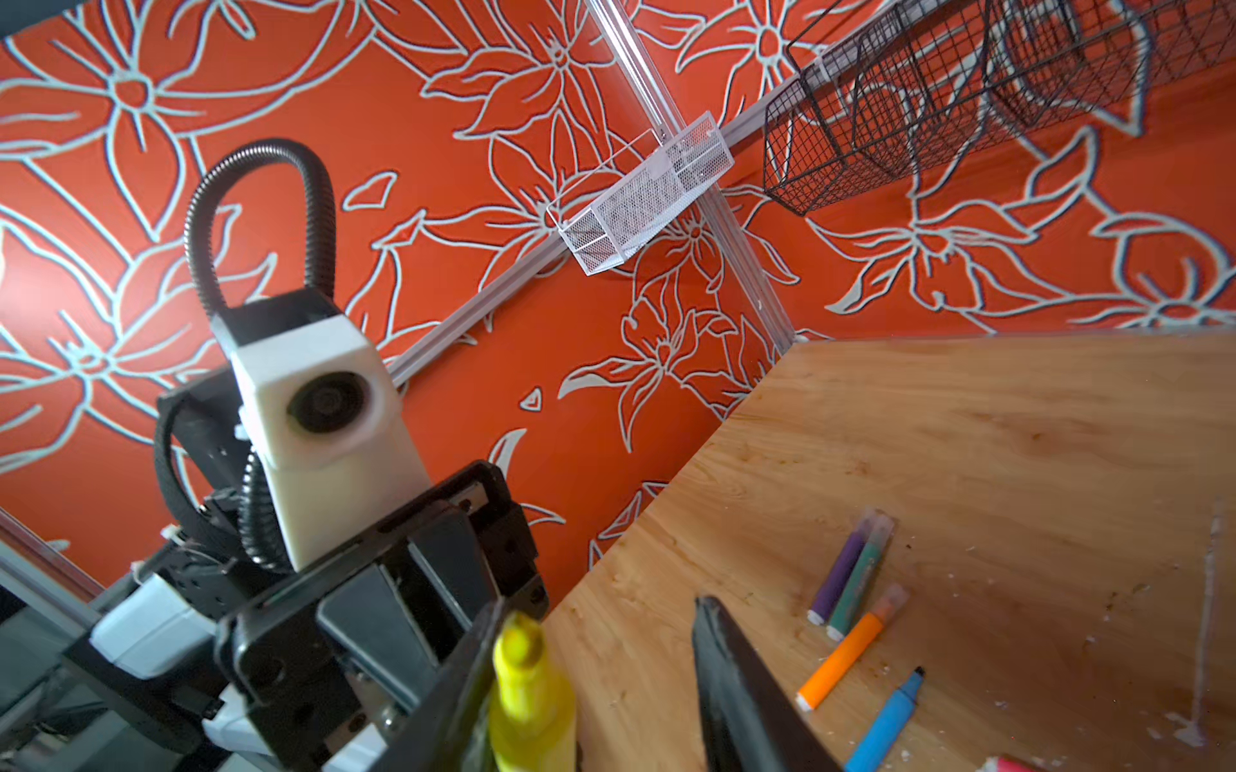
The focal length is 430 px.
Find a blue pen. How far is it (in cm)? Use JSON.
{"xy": [898, 709], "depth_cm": 33.0}
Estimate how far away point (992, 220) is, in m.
0.52
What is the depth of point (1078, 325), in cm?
51.5
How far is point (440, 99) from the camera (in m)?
0.65
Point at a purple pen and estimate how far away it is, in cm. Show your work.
Pixel: (826, 599)
Edges: (814, 623), (871, 510)
Span in the image = sqrt((871 - 814)^2 + (623 - 510)^2) = 127 px
Real span: about 13.6 cm
Depth = focal length * real span / span in the image = 430 * 13.6 / 127 = 46.0 cm
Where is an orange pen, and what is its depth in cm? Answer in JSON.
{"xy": [877, 617], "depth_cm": 38.8}
